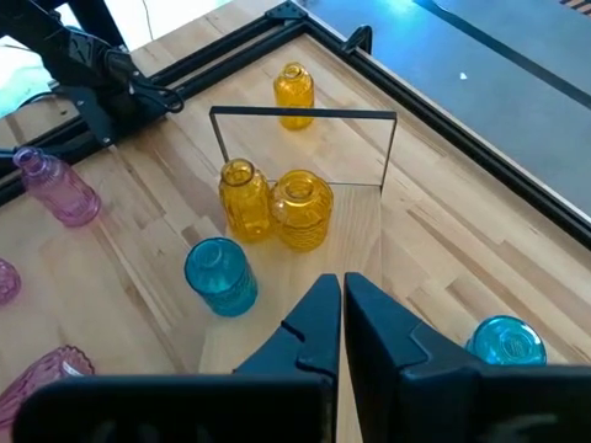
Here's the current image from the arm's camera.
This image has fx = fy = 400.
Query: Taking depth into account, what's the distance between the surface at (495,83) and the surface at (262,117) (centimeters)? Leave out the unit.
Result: 158.5
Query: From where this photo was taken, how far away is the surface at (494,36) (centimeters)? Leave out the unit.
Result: 197.0
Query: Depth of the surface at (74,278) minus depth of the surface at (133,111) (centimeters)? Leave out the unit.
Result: -10.6
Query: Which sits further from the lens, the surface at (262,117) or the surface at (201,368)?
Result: surface at (262,117)
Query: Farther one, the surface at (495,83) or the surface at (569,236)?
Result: surface at (495,83)
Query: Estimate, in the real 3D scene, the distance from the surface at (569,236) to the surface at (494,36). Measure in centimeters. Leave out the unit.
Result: 183.8
